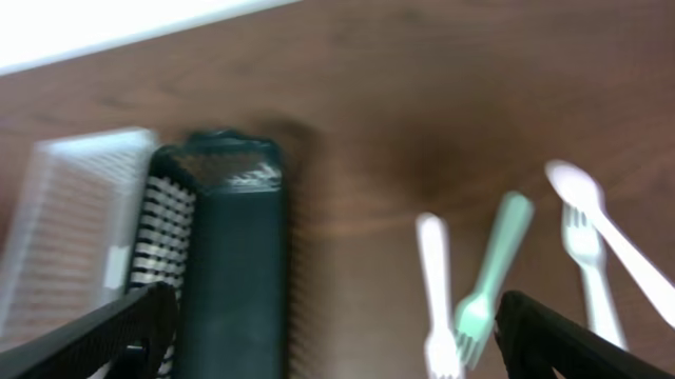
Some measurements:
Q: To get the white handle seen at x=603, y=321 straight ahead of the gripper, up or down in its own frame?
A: In gripper coordinates, pointing straight at the white handle seen at x=603, y=321 requires the gripper to move down.
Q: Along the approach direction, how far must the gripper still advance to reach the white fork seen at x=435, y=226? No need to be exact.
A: In the pointing direction, the distance still to close between the jaws and the white fork seen at x=435, y=226 is 21 cm.
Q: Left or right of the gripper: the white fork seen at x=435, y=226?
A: To bring the tool in line with the white fork seen at x=435, y=226, nudge it right.
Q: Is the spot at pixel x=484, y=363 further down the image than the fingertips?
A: Yes.
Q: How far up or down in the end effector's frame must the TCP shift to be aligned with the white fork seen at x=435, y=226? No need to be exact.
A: The TCP, moving up or down in the gripper's own frame to center on the white fork seen at x=435, y=226, needs to go 10 cm down.
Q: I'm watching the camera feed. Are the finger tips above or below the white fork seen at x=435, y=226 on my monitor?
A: The finger tips appear below the white fork seen at x=435, y=226 in the shot.
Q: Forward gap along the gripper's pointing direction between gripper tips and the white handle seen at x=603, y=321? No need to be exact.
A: Counting only the direction the gripper points, the white handle seen at x=603, y=321 is ahead of the jaw tips by 14 cm.
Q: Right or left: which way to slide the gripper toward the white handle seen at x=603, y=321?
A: The white handle seen at x=603, y=321 lies to the gripper's right.
